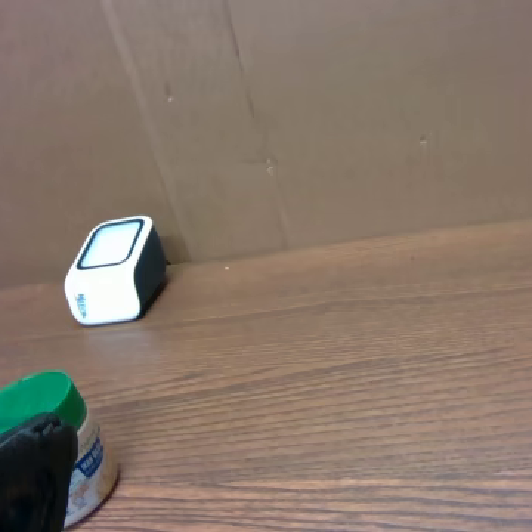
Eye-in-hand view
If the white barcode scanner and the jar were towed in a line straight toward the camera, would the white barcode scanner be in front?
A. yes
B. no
B. no
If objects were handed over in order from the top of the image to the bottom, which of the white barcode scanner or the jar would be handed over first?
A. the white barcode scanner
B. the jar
A. the white barcode scanner
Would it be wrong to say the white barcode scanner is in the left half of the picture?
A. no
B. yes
A. no
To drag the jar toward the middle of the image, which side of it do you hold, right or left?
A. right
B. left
A. right
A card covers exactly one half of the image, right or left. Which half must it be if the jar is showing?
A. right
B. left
A. right
